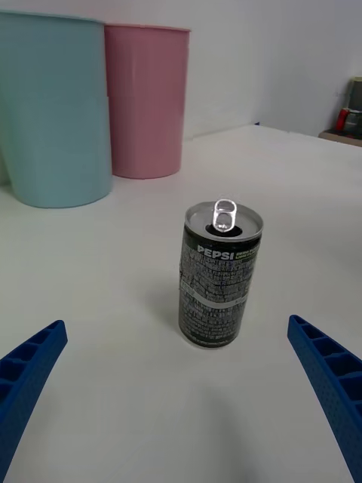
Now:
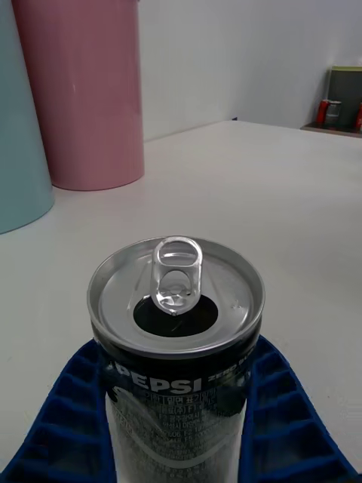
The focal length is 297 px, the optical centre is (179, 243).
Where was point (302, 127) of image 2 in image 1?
[320, 133]
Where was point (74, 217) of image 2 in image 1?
[130, 198]
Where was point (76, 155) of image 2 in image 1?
[133, 150]
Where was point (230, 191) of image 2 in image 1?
[250, 186]
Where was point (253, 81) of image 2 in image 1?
[276, 90]
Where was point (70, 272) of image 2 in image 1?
[135, 233]
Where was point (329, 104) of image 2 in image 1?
[348, 113]
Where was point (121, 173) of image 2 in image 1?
[165, 167]
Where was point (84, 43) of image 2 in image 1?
[150, 67]
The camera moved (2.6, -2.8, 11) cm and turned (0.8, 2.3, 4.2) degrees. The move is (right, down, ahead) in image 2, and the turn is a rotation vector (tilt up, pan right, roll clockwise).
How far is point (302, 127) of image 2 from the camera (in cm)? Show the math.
Same point in image 1: (320, 133)
Lens distortion: small
With the camera's turn undone = (320, 133) rotated by (-0.8, -2.3, -4.2) degrees = (297, 130)
Disparity in x = 297 − 302 = -5 px, too small to triangulate
Estimated depth ≈ 135.9 cm
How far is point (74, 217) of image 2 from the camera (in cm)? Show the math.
Same point in image 1: (130, 198)
Lens distortion: small
With the camera's turn undone = (130, 198) rotated by (-0.8, -2.3, -4.2) degrees = (115, 206)
Disparity in x = 115 − 74 = 41 px
Pixels from centre = 115 − 179 = -64 px
Depth = (focal length × move right − pixels from centre × move ahead) ÷ disparity = (297 × 2.6 − (-64) × 11) ÷ 41 = (772.2 − (-704)) ÷ 41 = 1476.2 ÷ 41 = 36.0 cm
